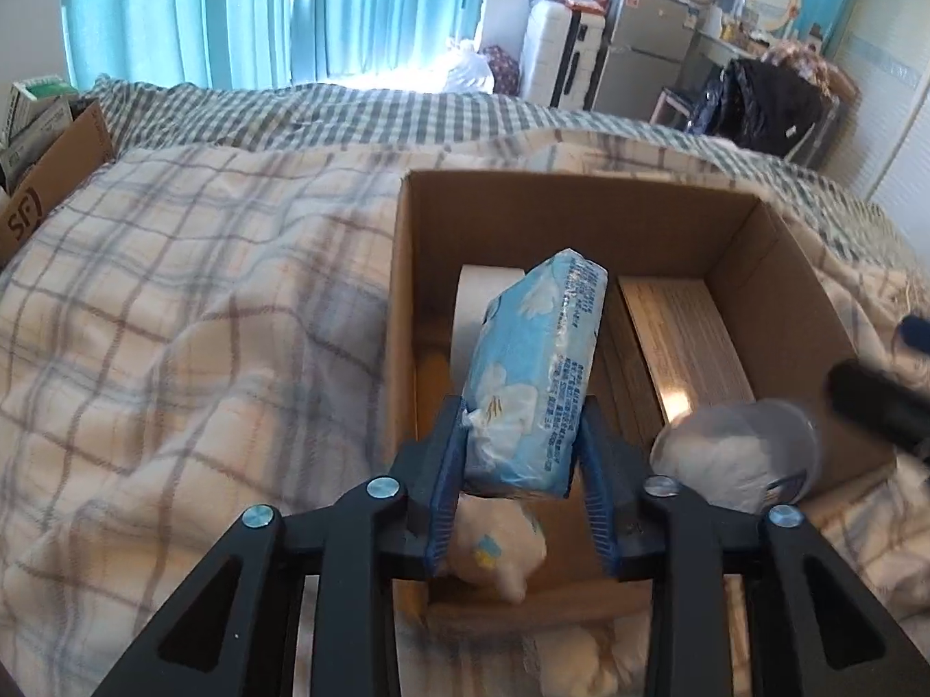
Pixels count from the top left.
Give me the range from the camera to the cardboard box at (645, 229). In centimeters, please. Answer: 23.9cm
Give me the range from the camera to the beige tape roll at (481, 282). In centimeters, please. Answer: 18.7cm
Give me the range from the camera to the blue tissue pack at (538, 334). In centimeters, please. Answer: 11.4cm
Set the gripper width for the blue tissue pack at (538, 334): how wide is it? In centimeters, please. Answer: 3.4cm
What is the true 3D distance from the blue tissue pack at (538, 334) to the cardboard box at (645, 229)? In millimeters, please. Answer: 151mm
